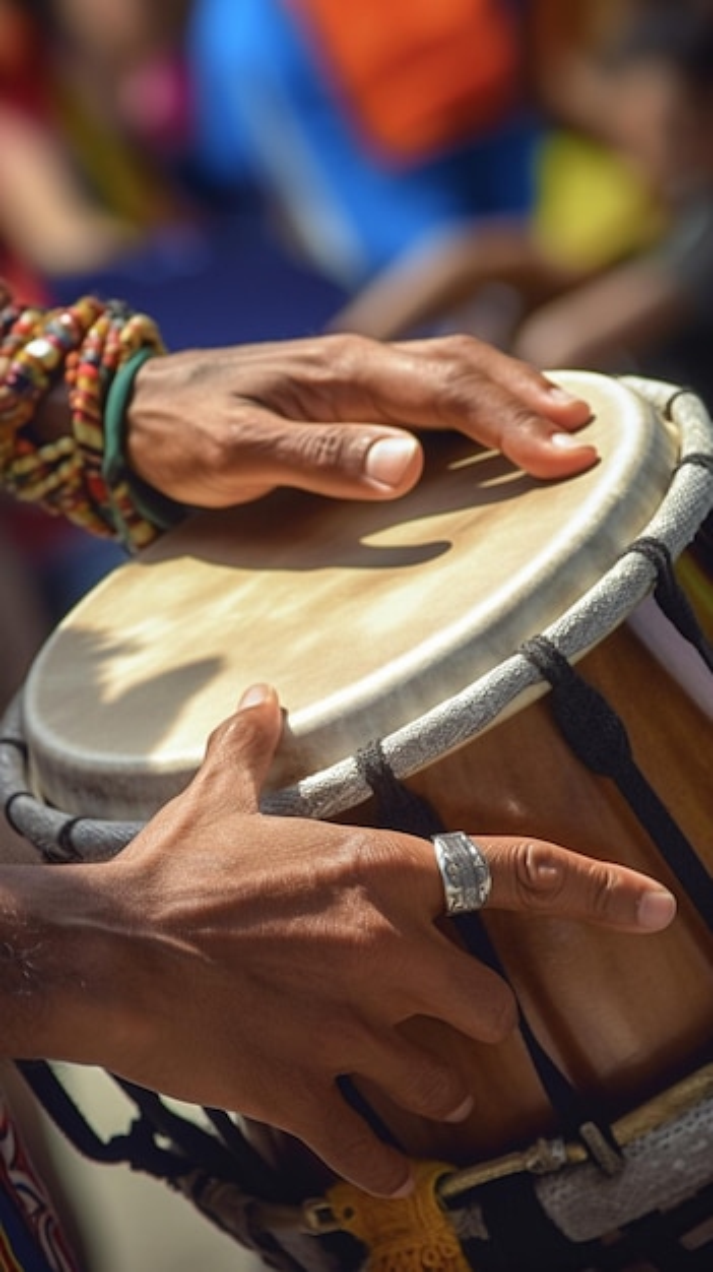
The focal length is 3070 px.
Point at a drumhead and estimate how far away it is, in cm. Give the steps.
Position in the image: (334, 610)
Opposite edges: (29, 744), (675, 458)
Apparent size = sqrt((675 - 29)^2 + (744 - 458)^2) = 706 px
True size ≈ 22.2 cm
Distance from the camera = focal length * true size / apparent size = 3070 * 22.2 / 706 = 96.5 cm
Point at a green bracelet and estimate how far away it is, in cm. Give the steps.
Position in the image: (116, 452)
Opposite edges: (116, 372), (161, 529)
Apparent size = sqrt((161 - 116)^2 + (529 - 372)^2) = 163 px
True size ≈ 5.8 cm
Distance from the camera = focal length * true size / apparent size = 3070 * 5.8 / 163 = 109.2 cm
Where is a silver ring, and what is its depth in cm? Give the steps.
Position in the image: (462, 872)
Opposite edges: (451, 832), (472, 909)
Apparent size = sqrt((472 - 451)^2 + (909 - 832)^2) = 80 px
True size ≈ 2.3 cm
Distance from the camera = focal length * true size / apparent size = 3070 * 2.3 / 80 = 88.3 cm
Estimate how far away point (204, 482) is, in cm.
105.7
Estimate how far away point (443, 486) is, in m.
1.010
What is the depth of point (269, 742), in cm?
91.0
